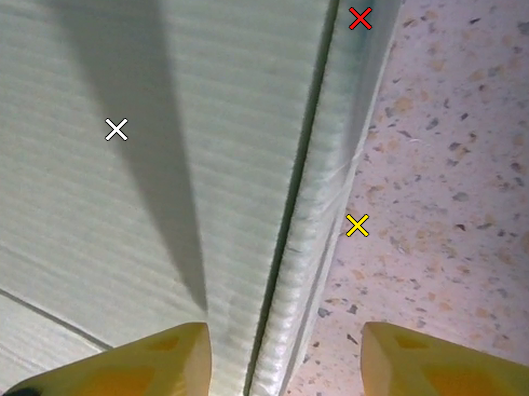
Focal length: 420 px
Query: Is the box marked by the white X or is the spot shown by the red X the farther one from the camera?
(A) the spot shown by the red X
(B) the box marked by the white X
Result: B
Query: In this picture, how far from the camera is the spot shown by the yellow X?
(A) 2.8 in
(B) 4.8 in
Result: B
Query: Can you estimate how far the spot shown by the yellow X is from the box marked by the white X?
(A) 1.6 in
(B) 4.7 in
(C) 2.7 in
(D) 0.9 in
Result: C
